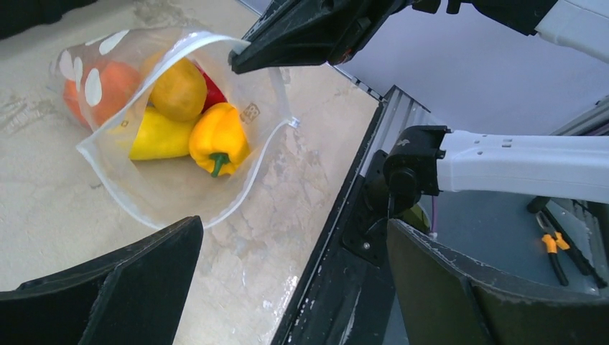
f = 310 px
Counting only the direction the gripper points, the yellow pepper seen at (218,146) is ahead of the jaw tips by 6.6 inches.
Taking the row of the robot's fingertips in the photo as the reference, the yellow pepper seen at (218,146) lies above it.
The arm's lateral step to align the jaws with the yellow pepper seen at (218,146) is 3.6 inches left.
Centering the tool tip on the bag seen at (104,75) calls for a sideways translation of 6.0 inches left.
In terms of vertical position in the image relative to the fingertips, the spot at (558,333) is further down.
